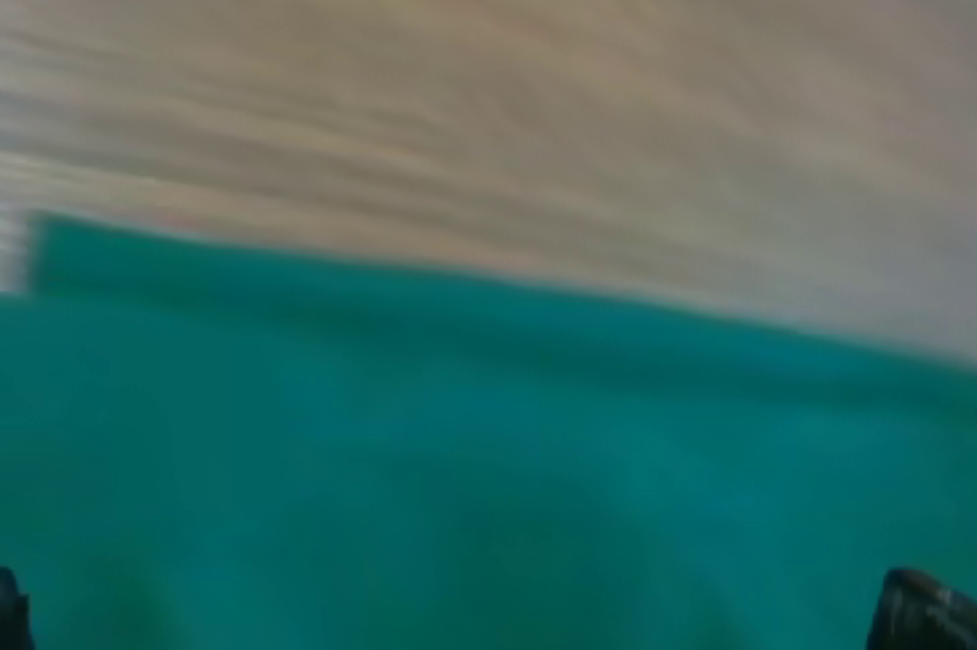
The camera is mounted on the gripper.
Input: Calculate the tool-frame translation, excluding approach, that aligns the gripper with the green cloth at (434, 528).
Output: Left 0.004m; down 0.059m
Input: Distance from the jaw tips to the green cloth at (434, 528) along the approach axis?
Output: Approximately 0.083m
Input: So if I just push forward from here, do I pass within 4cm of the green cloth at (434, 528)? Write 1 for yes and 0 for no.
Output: 0
